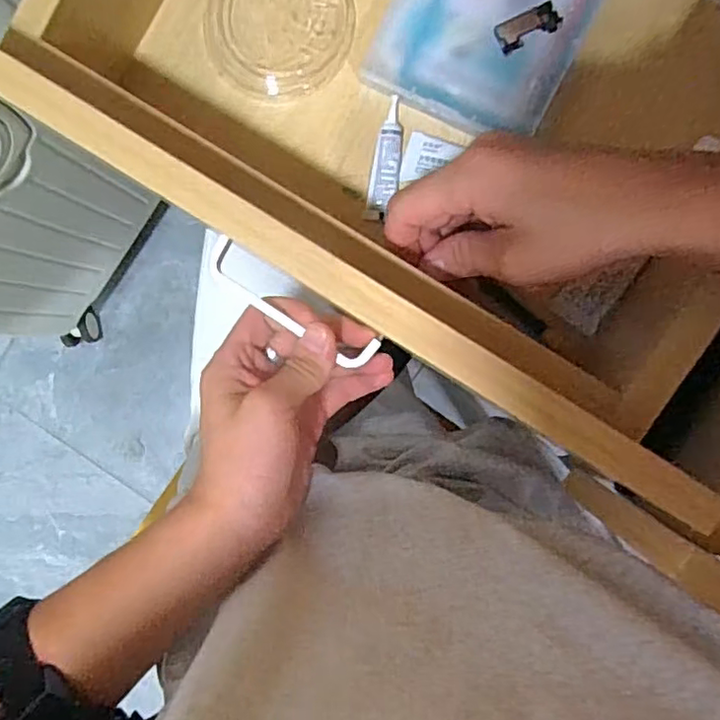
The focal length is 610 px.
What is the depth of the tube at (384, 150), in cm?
35.6
